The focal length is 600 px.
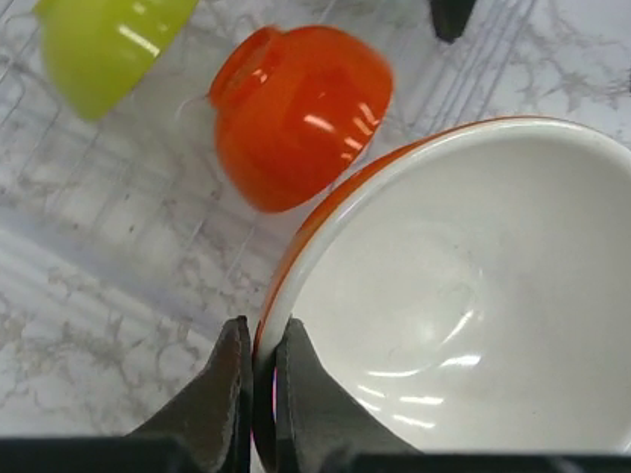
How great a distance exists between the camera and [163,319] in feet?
1.217

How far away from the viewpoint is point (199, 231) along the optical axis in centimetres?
38.9

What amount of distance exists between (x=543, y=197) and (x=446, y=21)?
0.128m

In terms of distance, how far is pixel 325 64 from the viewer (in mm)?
301

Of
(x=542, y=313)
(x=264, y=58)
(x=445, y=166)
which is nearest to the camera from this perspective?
(x=445, y=166)

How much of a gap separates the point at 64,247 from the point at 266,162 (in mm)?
163

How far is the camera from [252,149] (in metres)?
0.305

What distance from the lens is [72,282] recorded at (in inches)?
14.66

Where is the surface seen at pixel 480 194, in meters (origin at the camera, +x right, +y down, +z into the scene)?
(0.043, -0.011, 0.159)

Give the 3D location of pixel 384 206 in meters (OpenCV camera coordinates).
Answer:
(0.018, -0.008, 0.157)

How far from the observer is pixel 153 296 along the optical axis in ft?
1.228

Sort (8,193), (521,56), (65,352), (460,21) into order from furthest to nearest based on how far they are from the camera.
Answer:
(521,56) → (8,193) → (65,352) → (460,21)

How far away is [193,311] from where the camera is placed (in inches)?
14.72

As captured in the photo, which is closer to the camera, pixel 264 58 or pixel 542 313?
pixel 542 313

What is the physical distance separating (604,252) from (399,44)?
1.031ft

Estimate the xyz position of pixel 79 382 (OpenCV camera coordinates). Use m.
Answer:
(-0.146, 0.091, 0.355)

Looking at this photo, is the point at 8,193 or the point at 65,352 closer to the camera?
the point at 65,352

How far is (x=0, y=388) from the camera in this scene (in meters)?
0.350

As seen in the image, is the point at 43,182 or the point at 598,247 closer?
the point at 598,247

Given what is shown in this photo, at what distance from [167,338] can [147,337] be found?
1.3 cm

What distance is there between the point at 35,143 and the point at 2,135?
0.025m

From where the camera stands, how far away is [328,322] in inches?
6.38

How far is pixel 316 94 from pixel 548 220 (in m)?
0.160
